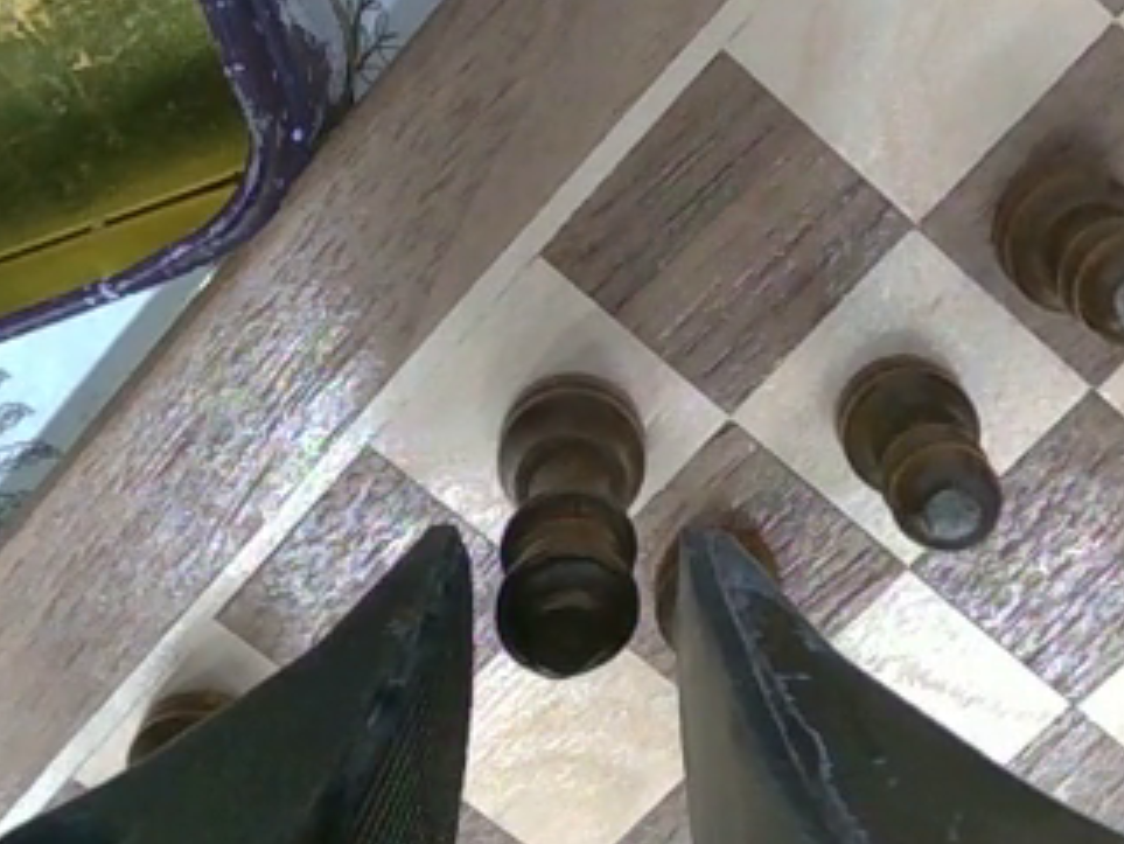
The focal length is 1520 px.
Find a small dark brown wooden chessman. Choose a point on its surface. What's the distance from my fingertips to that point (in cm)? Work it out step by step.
Where the fingertips would meet: at (576, 557), depth ≈ 14.9 cm
Small dark brown wooden chessman: at (576, 432), depth ≈ 17.2 cm
Forward = object depth - fingertip depth = 17.2 - 14.9 = 2.3 cm
Right of the fingertips ≈ 0.0 cm
Down from the fingertips ≈ -1.1 cm
Total distance = sqrt(forward^2 + right^2 + down^2) = sqrt(2.3^2 + 0.0^2 + (-1.1)^2) = 2.5 cm
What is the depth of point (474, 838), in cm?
19.7
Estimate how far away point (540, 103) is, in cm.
16.6
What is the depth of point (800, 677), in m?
0.099
